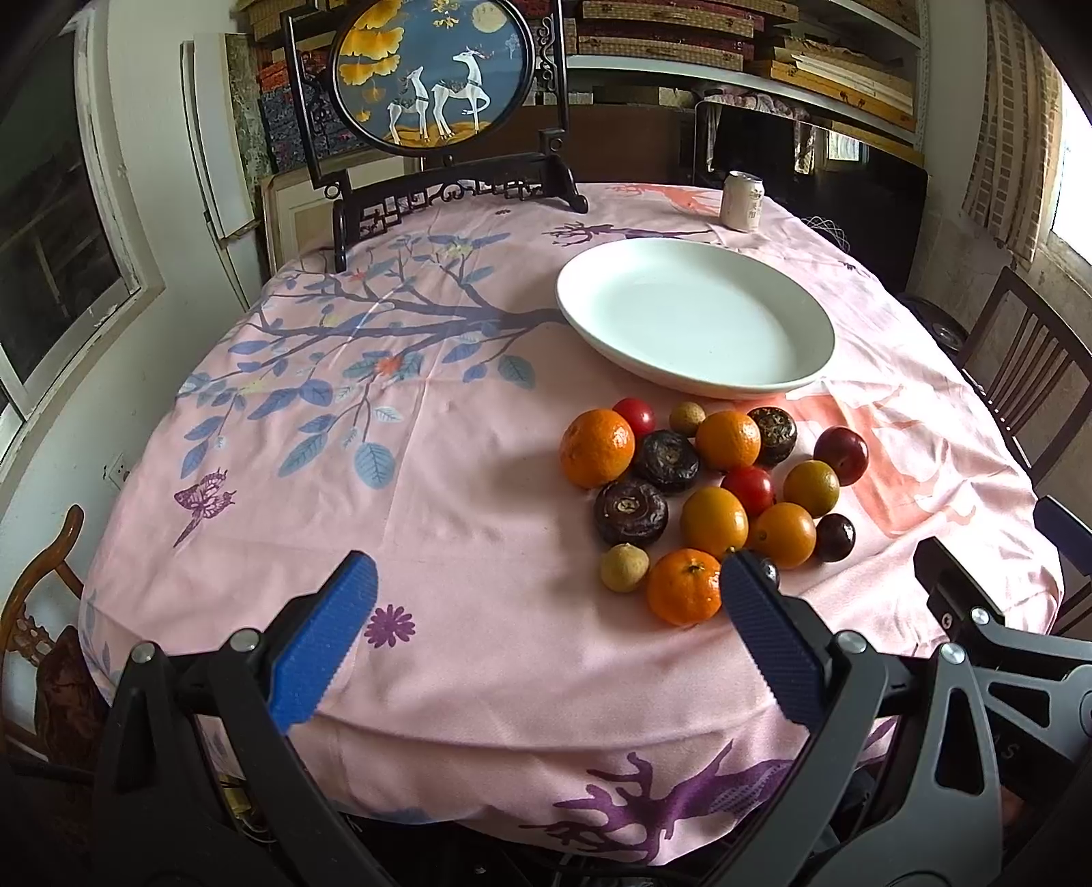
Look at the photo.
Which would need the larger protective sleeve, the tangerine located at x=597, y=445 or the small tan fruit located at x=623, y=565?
the tangerine
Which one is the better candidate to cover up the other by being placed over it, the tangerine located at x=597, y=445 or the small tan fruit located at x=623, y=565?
the tangerine
